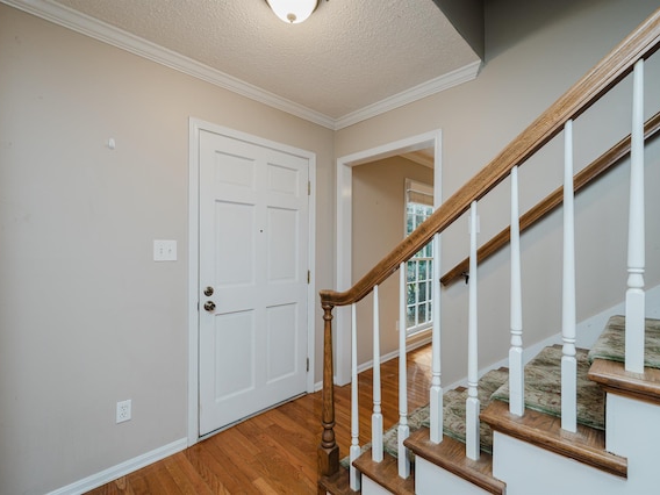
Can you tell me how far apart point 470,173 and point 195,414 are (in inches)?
91.8

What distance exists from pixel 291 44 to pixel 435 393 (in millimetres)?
1885

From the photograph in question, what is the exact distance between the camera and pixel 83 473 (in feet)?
5.28

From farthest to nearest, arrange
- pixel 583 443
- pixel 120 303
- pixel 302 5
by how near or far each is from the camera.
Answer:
1. pixel 120 303
2. pixel 302 5
3. pixel 583 443

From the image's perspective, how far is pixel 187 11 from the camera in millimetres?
1524

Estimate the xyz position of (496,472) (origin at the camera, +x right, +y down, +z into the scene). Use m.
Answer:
(0.50, 0.67, 0.90)

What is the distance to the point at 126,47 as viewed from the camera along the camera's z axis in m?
1.72

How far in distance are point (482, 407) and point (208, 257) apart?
1738 millimetres

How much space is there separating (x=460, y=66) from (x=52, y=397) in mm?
2909

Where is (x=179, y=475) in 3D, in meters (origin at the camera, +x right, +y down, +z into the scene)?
(-0.81, 1.24, 1.70)

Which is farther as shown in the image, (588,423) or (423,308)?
(423,308)

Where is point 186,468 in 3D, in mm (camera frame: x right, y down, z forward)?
(-798, 1237, 1749)

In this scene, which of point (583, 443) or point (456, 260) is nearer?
point (583, 443)

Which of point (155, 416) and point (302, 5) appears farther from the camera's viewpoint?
point (155, 416)

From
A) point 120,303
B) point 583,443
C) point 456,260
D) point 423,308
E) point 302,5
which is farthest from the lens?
point 423,308

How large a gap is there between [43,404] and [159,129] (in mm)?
1521

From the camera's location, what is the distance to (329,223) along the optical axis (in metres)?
2.77

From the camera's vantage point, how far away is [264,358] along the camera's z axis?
92.3 inches

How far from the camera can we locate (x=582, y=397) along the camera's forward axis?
36.4 inches

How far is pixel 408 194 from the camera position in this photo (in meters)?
3.74

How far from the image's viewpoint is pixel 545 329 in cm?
163

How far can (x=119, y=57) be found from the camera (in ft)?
5.62

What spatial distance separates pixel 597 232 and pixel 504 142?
0.71 m
